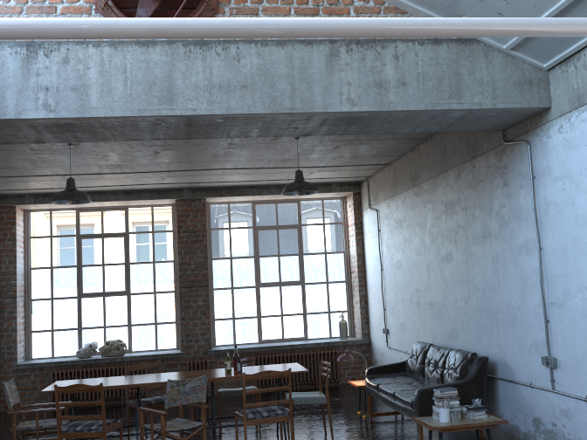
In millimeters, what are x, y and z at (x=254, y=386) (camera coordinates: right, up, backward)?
(-552, -2377, -11238)

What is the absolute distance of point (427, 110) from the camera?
6965 millimetres

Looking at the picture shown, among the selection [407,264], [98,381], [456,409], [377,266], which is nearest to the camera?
[456,409]

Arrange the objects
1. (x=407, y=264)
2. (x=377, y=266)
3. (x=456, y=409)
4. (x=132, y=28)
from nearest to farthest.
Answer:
(x=132, y=28), (x=456, y=409), (x=407, y=264), (x=377, y=266)

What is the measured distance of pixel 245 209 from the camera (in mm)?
15828

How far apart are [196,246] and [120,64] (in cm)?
845

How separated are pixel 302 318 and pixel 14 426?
291 inches

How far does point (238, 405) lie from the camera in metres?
13.2

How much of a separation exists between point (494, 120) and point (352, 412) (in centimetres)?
573

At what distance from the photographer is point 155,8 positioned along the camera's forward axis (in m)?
6.91

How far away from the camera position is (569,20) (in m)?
3.72

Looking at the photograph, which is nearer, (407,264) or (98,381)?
(98,381)

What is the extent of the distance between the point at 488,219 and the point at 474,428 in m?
2.35

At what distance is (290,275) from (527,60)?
9399 millimetres

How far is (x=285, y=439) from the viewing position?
31.0 ft

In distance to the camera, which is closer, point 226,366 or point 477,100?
point 477,100

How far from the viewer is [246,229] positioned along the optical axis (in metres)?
15.8

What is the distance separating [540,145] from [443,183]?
295cm

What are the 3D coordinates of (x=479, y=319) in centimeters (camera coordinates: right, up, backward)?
(222, -118, -924)

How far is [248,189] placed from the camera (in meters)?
15.0

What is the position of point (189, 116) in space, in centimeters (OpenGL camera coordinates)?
(-90, 90, -672)

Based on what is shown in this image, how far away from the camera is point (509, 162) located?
8.11 metres
